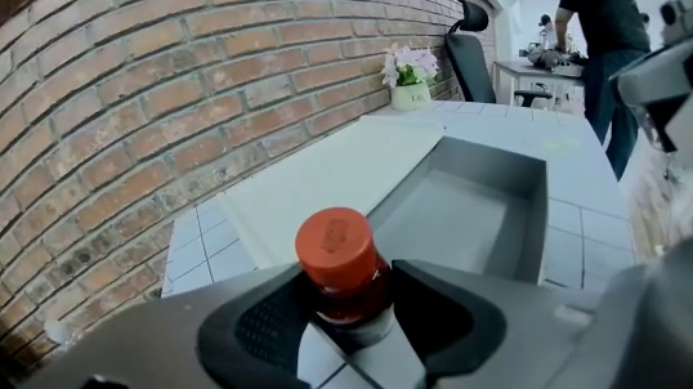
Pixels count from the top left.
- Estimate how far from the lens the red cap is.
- 6.7 cm
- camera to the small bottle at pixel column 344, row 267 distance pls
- 6.0 cm
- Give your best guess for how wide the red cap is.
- 2.6 cm
